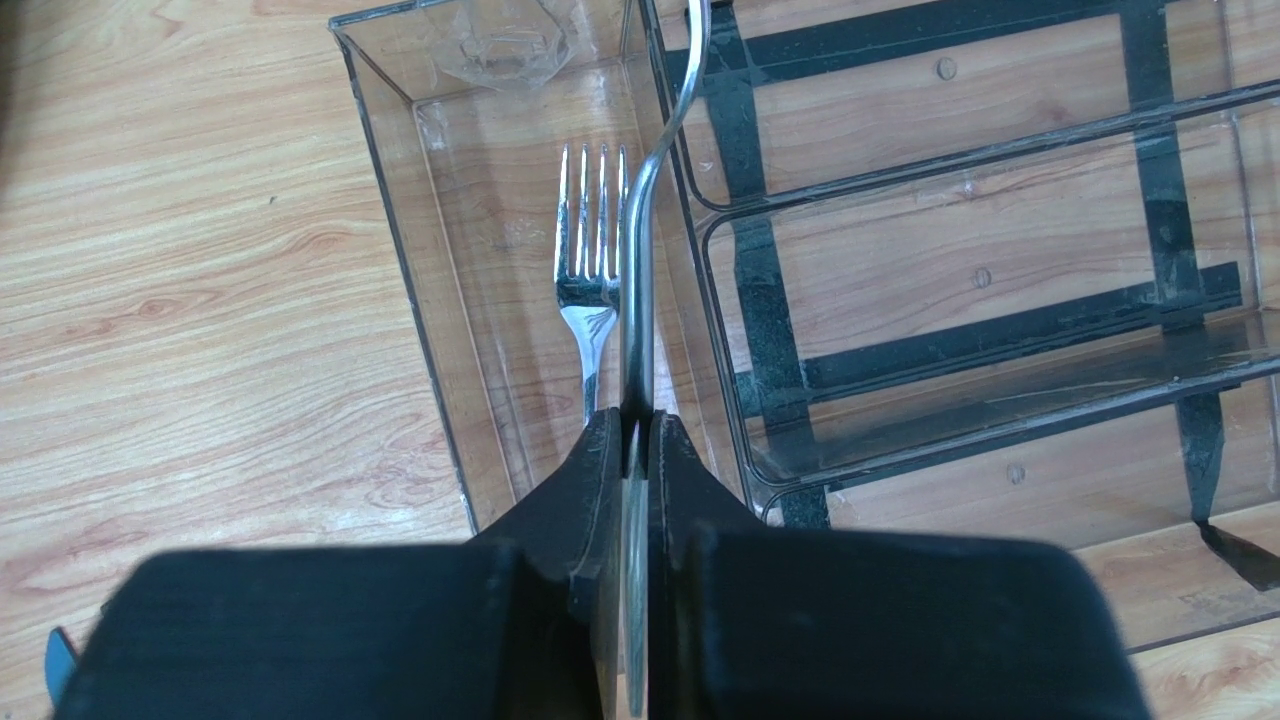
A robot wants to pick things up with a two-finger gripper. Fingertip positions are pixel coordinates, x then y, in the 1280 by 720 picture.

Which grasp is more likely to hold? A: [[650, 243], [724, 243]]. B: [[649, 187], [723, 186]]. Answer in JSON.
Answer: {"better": "A", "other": "slips"}

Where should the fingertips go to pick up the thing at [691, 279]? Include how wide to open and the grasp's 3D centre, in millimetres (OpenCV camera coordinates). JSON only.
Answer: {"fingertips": [[647, 260], [732, 240]], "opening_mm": 32, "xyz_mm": [21, -39, 233]}

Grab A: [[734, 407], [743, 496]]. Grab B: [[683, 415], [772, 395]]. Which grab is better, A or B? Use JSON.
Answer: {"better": "B", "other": "finger_hits_object"}

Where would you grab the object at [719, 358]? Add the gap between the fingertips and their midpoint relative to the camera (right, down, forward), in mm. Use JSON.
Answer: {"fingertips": [[690, 440], [770, 405]], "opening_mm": 32, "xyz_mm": [37, 24, 239]}

